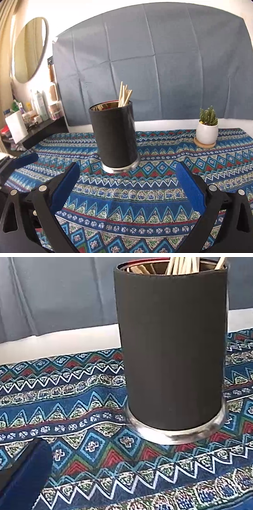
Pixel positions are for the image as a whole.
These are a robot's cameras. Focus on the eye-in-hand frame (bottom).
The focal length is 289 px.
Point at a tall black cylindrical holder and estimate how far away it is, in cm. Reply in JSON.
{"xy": [173, 345], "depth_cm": 24.3}
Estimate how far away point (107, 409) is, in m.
0.33
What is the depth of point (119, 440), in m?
0.28
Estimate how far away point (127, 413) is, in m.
0.33
